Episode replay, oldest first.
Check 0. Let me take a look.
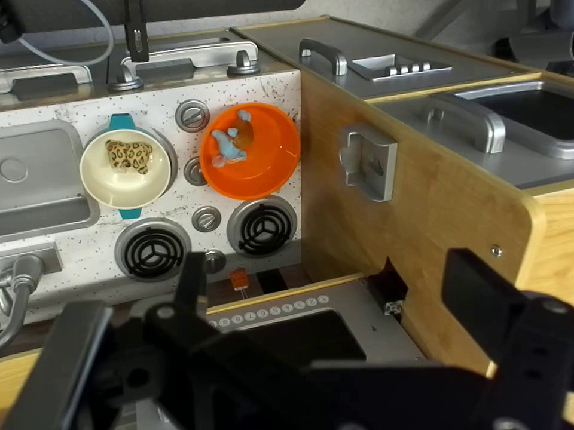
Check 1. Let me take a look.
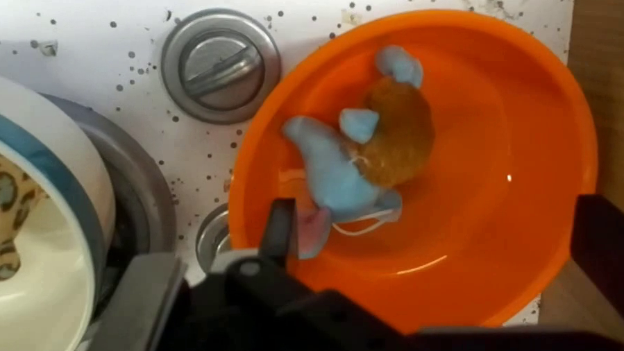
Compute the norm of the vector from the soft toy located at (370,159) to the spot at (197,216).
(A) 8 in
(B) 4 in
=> B
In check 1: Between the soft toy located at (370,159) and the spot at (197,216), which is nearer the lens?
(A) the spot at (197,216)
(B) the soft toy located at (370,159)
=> B
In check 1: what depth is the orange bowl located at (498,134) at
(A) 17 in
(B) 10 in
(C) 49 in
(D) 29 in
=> B
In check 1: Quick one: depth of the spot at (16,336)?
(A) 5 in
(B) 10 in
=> B
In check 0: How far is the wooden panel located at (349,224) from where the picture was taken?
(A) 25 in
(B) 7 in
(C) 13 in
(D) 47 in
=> A
